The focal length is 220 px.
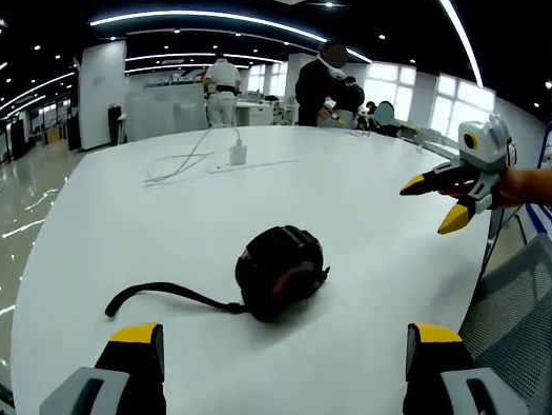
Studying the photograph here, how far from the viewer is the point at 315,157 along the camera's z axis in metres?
0.757

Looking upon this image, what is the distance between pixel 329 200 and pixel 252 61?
6990 mm

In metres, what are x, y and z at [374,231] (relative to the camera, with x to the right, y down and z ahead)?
(0.179, 0.041, 0.374)

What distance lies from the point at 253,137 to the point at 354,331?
2.963ft

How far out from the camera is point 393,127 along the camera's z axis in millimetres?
1915

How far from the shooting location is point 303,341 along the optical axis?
189mm

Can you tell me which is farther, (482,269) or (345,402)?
(482,269)

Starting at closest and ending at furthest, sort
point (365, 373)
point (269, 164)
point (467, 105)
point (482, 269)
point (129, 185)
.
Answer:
1. point (365, 373)
2. point (482, 269)
3. point (129, 185)
4. point (269, 164)
5. point (467, 105)

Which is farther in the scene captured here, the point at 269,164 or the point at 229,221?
the point at 269,164

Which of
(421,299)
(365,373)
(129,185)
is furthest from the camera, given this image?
(129,185)

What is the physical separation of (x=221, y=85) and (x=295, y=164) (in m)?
2.087

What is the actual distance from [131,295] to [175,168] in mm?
439

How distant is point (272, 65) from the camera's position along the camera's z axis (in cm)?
578.0

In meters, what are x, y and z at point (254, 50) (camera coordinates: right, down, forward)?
(-0.709, -4.628, 5.334)

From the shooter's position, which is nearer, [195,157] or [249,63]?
[195,157]

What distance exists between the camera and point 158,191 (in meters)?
0.448

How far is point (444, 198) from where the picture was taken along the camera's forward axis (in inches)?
23.22

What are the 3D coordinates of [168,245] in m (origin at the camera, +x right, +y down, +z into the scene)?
(-0.159, 0.053, 0.297)

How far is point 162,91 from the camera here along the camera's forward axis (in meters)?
0.951

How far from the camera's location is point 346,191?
0.523 metres

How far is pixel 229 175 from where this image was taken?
0.543 metres

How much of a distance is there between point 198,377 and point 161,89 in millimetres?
1240

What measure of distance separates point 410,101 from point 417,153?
4696 millimetres
